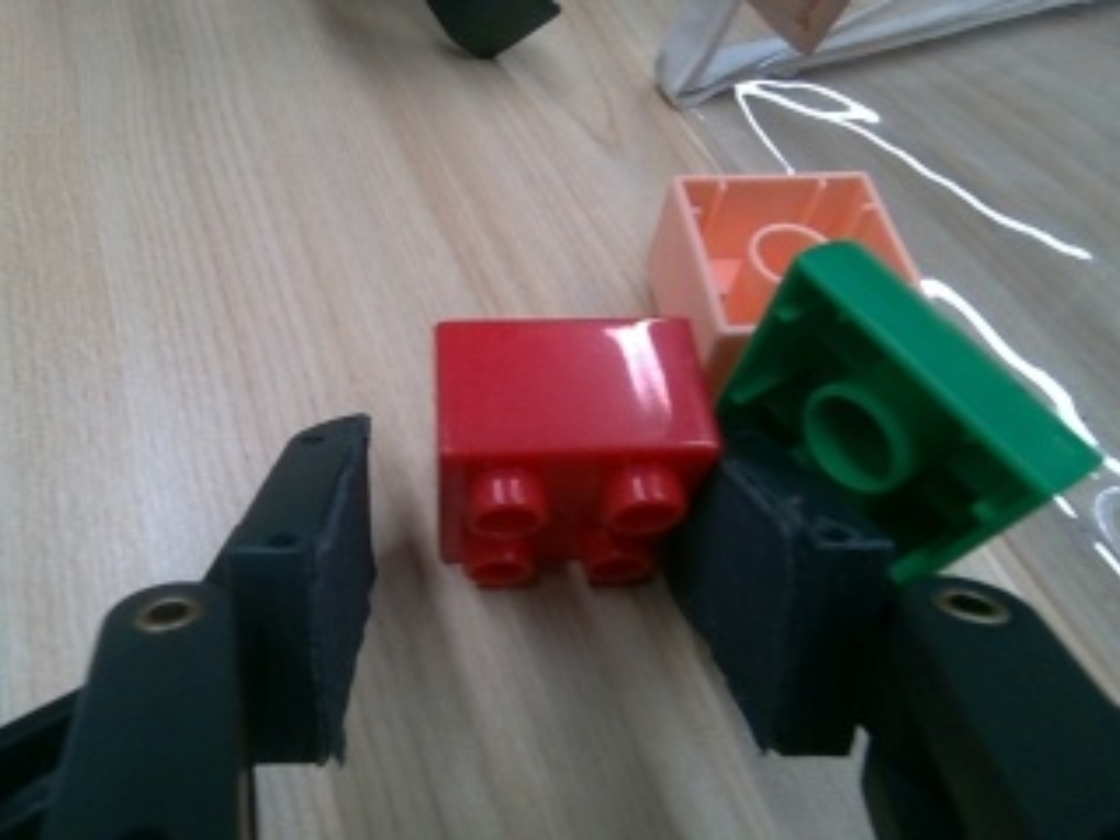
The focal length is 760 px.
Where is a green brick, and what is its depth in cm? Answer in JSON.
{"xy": [897, 411], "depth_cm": 7.7}
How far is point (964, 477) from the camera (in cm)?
7.2
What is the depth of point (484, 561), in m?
0.095
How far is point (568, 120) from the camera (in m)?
0.162
